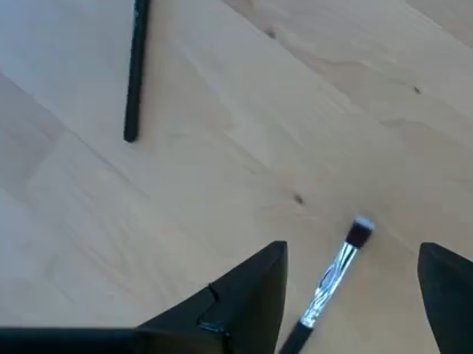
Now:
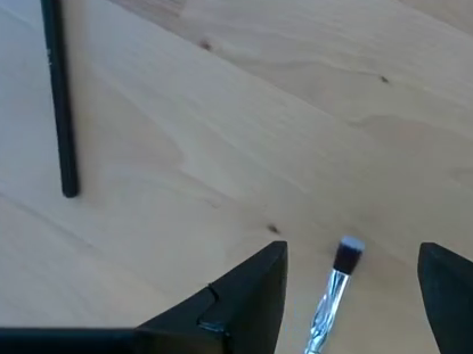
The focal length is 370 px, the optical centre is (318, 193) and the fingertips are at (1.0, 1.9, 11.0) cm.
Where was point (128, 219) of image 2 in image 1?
[176, 169]
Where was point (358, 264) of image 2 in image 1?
[368, 241]
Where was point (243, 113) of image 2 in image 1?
[292, 97]
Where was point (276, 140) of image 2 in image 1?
[316, 125]
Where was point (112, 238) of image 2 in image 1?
[159, 184]
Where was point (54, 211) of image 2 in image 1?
[111, 151]
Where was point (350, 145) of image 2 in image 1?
[378, 140]
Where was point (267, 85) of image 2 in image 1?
[317, 77]
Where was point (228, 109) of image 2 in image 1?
[280, 92]
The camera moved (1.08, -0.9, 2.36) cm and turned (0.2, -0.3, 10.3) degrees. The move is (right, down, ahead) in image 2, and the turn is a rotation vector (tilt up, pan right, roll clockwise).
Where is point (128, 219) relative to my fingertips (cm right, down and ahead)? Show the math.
Match in image 1: (176, 169)
Lens distortion: small
Corrected for the turn = (176, 169) rotated by (-0.2, 0.3, -10.3) degrees = (176, 196)
Shift in x = 176 - 128 = 48 px
Pixels from centre = 176 - 318 = -142 px
Depth = (focal length · move right - pixels from centre · move ahead) / shift = (370 · 1.08 - (-142) · 2.36) / 48 = (399.6 - (-335.12)) / 48 = 734.72 / 48 = 15.3 cm
Right of the camera = (x - centre x) · depth / focal length = (128 - 318) · 15.3 / 370 = -7.9 cm
Down from the camera = (y - centre y) · depth / focal length = (219 - 193) · 15.3 / 370 = 1.1 cm
Offset = (right, down, depth) - fingertips = (-7.9, 1.1, 15.3) - (1.0, 1.9, 11.0) = (-8.9, -0.8, 4.3) cm
If I closed now, would that point be between the fingertips? no
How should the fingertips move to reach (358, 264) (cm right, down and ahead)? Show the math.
Match in image 1: (368, 241)
Lens distortion: small
Corrected for the turn = (368, 241) rotated by (-0.2, 0.3, -10.3) degrees = (378, 232)
Shift in y = 232 - 264 = -32 px
Pixels from centre = 232 - 193 = 39 px
Depth = (focal length · move down - pixels from centre · move ahead) / shift = (370 · (-0.9) - 39 · 2.36) / (-32) = (-333 - 92.04) / (-32) = -425.04 / (-32) = 13.3 cm
Right of the camera = (x - centre x) · depth / focal length = (358 - 318) · 13.3 / 370 = 1.4 cm
Down from the camera = (y - centre y) · depth / focal length = (264 - 193) · 13.3 / 370 = 2.6 cm
Offset = (right, down, depth) - fingertips = (1.4, 2.6, 13.3) - (1.0, 1.9, 11.0) = (0.4, 0.7, 2.3) cm
If I closed now, would that point be between the fingertips? no
